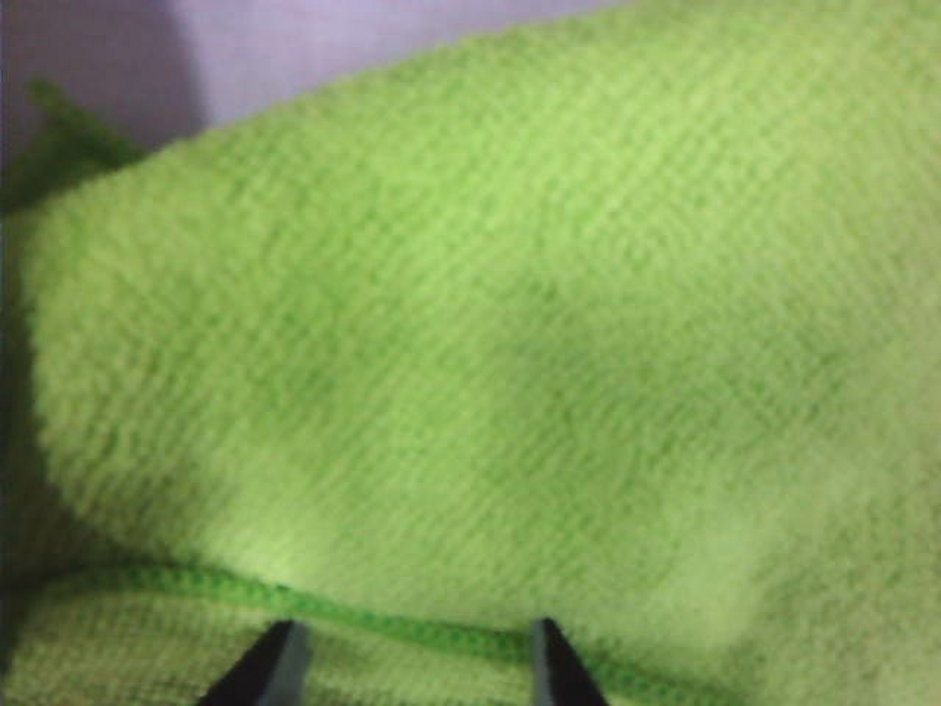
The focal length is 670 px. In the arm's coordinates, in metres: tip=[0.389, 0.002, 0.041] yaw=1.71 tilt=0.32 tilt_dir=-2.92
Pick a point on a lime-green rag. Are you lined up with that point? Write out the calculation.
Lime-green rag: at (540, 319)
Going straight down, the gripper lands at: (418, 616)
Gap right in the picture ≈ 0.015 m
Gap up in the picture ≈ 0.043 m
Picture right, in the arm's axes = (cos(yaw), sin(yaw)) = (cos(1.71), sin(1.71)) = (-0.139, 0.990)
Picture up, in the arm's axes = (-sin(yaw), cos(yaw)) = (-0.990, -0.139)
Move = gap right × picture right + gap up × picture up = 0.015 × (-0.139, 0.990) + 0.043 × (-0.990, -0.139) = (-0.045, 0.009) m
New position = tip + move = (0.389, 0.002) + (-0.045, 0.009) = (0.344, 0.011) m
Distance to move = √((-0.045)² + 0.009²) = 0.046 m
Lined up (within 0.02 m)? 0.046 ≥ 0.02, so no
